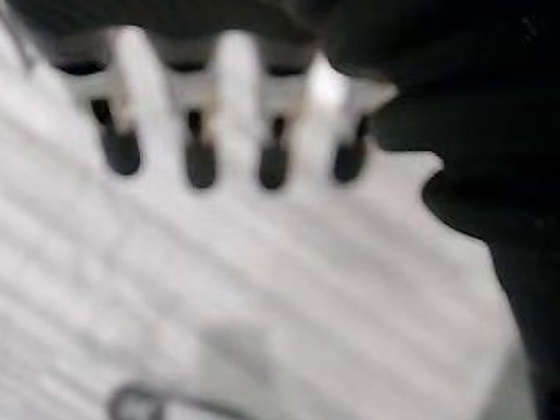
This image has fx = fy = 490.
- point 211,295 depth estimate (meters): 0.574
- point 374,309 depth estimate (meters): 0.630
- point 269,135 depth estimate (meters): 0.190
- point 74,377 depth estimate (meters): 0.504
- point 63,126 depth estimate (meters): 0.591
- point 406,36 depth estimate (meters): 0.065
